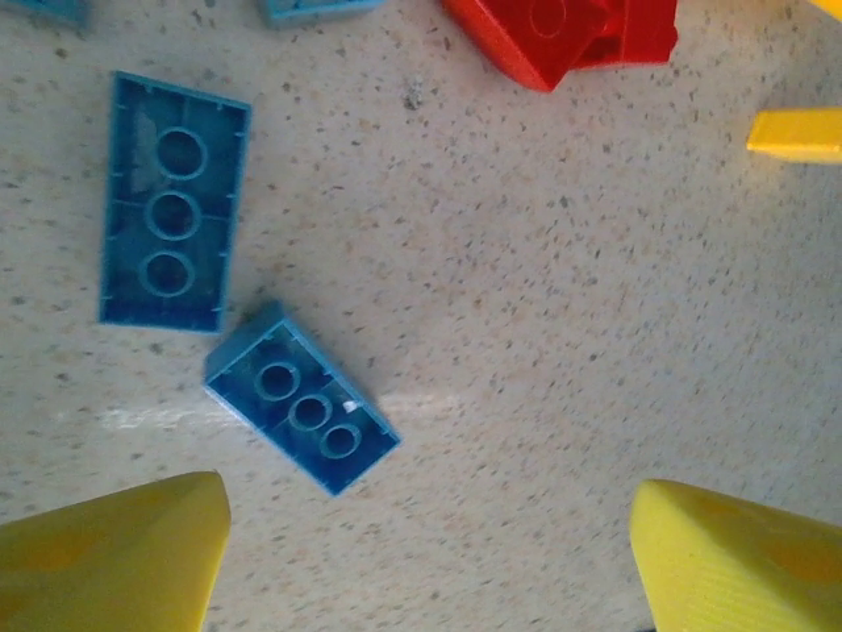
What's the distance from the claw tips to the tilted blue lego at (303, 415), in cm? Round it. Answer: 9
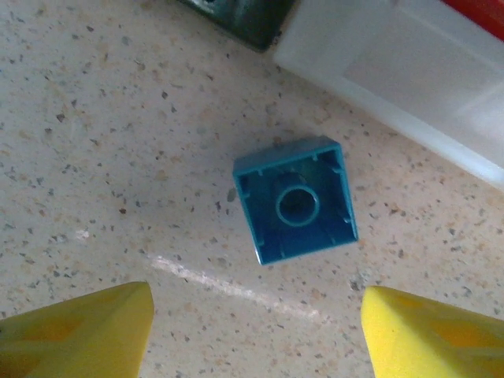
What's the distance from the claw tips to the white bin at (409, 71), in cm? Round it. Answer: 7
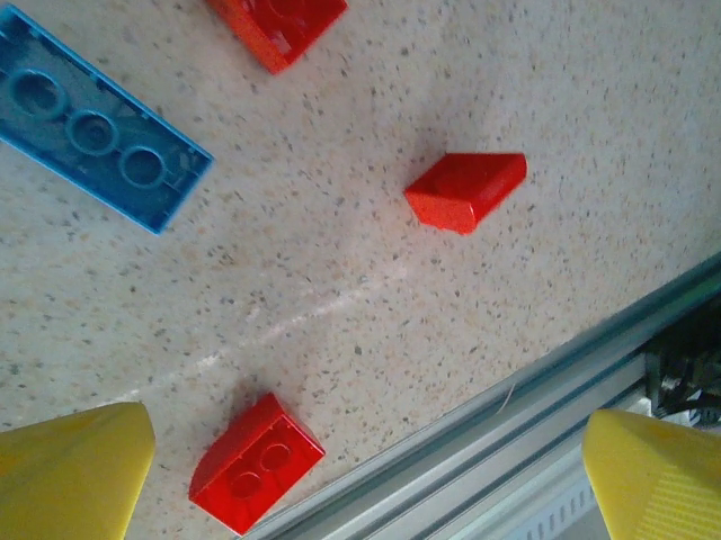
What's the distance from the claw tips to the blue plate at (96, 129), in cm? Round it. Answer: 12
